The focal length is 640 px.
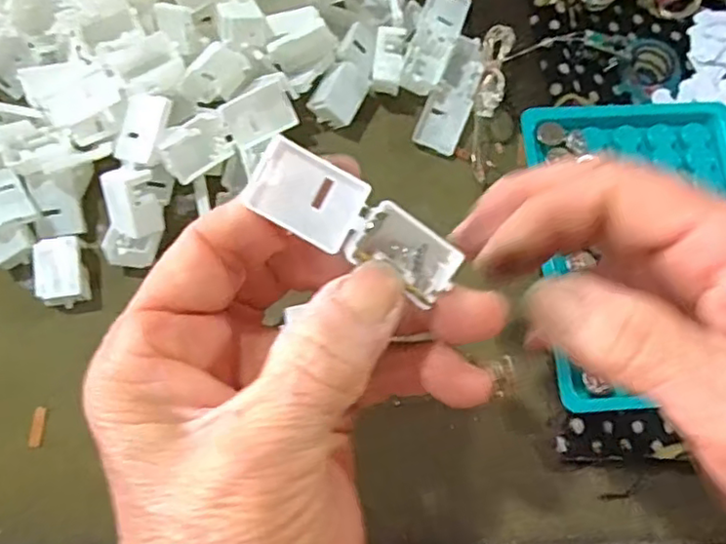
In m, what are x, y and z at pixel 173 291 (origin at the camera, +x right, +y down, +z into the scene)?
(-0.047, 0.005, 0.158)

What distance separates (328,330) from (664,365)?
0.077 meters

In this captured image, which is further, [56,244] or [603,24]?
[603,24]

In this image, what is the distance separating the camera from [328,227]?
16.0cm

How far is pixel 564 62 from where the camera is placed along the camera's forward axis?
0.961 feet

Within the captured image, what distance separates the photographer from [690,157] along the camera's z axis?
0.282m

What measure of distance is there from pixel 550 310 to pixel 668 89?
0.179m

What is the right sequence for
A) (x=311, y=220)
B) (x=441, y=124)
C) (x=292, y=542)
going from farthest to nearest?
(x=441, y=124)
(x=311, y=220)
(x=292, y=542)

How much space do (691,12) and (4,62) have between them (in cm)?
31.3

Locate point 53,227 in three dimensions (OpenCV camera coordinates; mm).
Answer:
(-127, -18, 262)

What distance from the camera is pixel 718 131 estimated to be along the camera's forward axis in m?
0.283

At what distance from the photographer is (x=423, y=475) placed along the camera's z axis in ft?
0.826

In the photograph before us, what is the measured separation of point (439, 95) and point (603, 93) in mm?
76

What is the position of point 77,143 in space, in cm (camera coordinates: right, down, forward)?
(-11.6, -5.2, 25.8)

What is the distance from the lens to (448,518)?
0.246 m

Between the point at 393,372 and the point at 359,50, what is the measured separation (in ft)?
0.547

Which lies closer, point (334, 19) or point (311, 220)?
point (311, 220)

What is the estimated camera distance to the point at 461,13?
0.297m

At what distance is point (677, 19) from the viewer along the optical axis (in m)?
0.303

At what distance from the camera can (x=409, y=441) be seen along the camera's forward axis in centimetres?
25.5

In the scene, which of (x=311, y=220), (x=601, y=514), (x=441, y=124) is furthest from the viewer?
(x=441, y=124)

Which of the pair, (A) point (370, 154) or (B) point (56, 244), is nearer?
(B) point (56, 244)

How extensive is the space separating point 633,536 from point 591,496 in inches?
0.84
